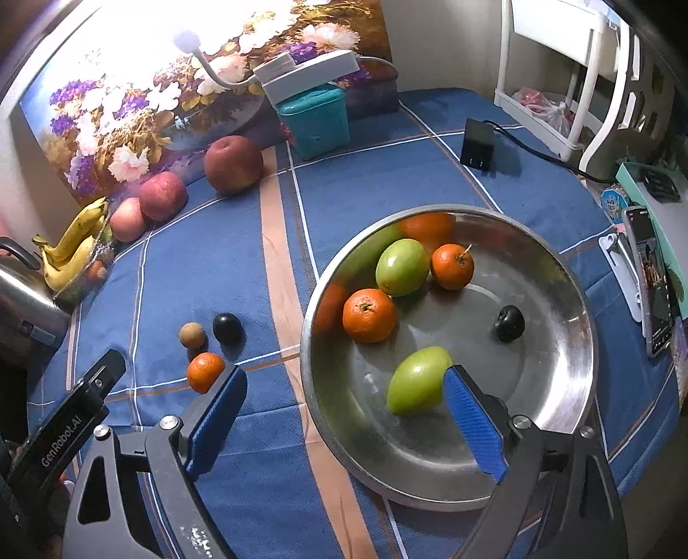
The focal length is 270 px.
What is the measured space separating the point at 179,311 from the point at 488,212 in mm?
320

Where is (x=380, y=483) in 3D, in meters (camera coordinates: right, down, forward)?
(0.023, 0.114, 0.129)

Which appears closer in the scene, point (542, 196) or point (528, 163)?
point (542, 196)

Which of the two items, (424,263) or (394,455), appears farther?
(424,263)

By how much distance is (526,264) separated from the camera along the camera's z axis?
0.19 metres

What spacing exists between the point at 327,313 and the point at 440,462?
14.0 centimetres

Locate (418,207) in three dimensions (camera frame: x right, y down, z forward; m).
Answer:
(0.064, -0.074, 0.207)

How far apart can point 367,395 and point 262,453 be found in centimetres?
9.7

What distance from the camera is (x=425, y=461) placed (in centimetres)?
15.5

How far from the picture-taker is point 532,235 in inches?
7.05

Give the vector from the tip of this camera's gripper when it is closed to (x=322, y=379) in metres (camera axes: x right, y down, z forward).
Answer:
(-0.015, 0.021, 0.044)

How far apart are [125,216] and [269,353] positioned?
0.33 m

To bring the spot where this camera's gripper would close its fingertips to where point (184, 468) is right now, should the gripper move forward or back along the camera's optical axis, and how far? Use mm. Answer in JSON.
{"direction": "back", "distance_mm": 78}

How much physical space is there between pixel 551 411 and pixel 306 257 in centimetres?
25.2

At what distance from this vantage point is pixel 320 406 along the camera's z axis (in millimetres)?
159

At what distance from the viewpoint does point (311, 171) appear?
296mm

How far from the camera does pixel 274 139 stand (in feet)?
1.11

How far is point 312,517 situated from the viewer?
148mm

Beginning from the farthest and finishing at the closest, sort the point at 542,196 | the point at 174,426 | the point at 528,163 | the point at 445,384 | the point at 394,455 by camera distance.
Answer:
1. the point at 528,163
2. the point at 542,196
3. the point at 394,455
4. the point at 445,384
5. the point at 174,426

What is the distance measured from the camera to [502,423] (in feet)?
0.22

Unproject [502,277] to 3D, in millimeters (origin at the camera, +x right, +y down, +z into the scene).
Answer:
(141, -16, 202)

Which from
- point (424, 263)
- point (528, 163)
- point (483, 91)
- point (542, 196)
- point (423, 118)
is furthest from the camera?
point (483, 91)

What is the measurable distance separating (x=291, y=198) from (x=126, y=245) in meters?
0.30

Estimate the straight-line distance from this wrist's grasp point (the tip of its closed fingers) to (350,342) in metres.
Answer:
0.07

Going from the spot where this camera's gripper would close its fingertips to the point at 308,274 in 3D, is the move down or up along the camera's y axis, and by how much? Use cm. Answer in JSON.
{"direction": "up", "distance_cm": 5.6}

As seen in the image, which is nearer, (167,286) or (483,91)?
(167,286)

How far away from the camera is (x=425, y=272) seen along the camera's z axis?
0.623 ft
